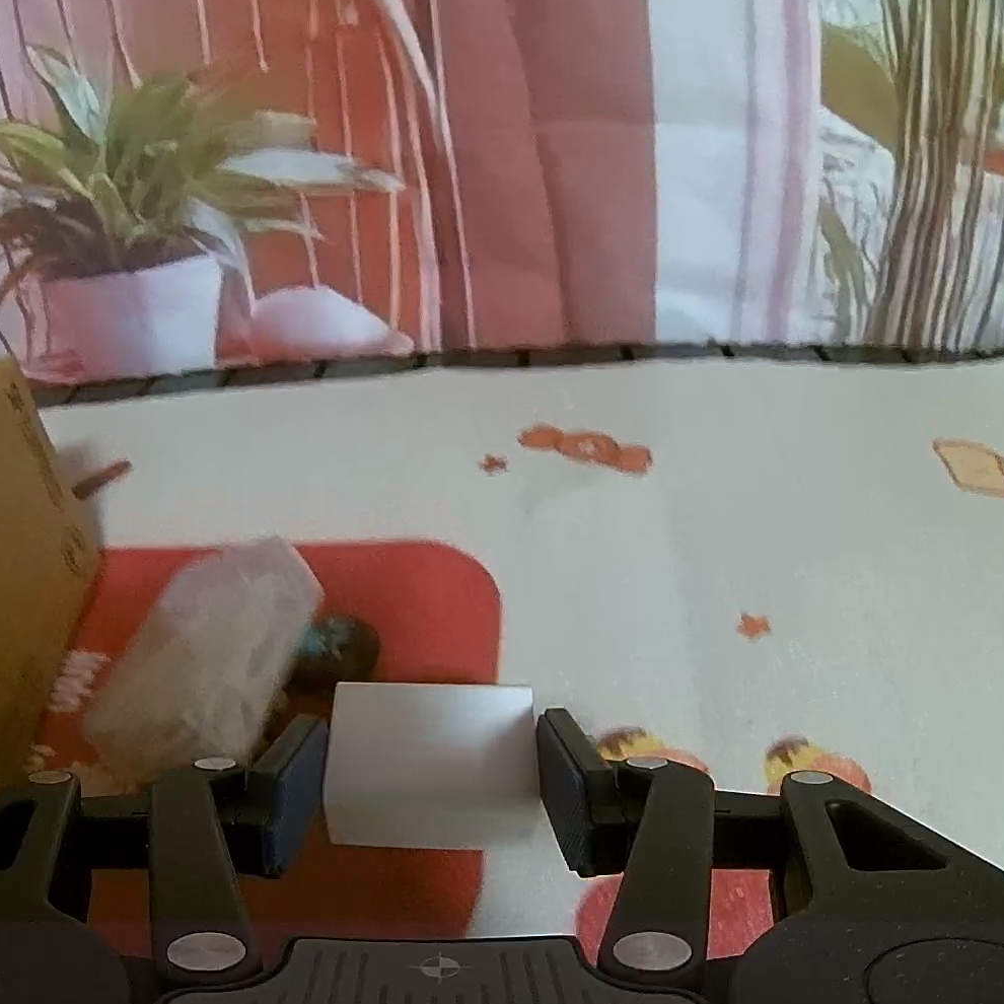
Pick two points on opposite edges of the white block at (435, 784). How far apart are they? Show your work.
Physical span ≈ 3.2 cm
Edges: (435, 685), (435, 849)
Span in pixels = 849 - 685 = 164 px
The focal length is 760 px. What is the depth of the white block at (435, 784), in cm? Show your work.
Distance = focal length · physical span / span in pixels = 760 · 3.2 / 164 = 14.8 cm
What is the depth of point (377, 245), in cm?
42.0
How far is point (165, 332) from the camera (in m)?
0.47
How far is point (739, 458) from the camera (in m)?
0.31
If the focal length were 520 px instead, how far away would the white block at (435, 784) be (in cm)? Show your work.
Distance = focal length · physical span / span in pixels = 520 · 3.2 / 164 = 10.1 cm
